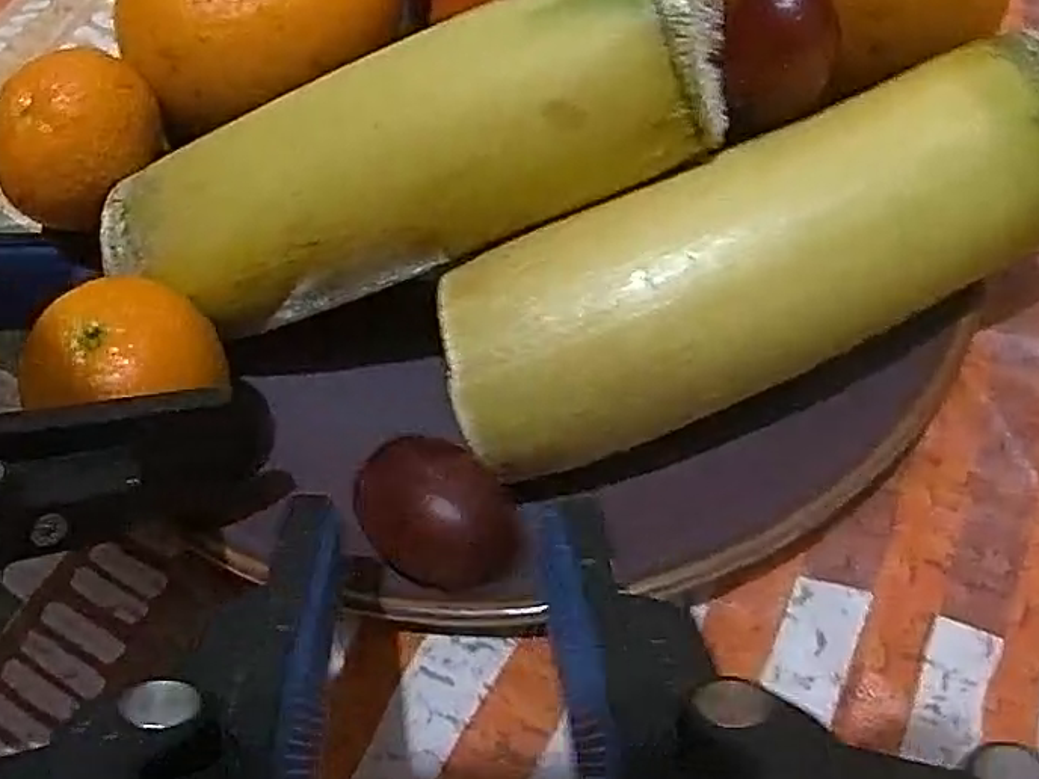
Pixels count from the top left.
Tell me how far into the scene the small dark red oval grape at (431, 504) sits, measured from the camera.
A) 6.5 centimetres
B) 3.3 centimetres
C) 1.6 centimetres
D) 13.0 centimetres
D
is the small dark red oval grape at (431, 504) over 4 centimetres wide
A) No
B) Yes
A
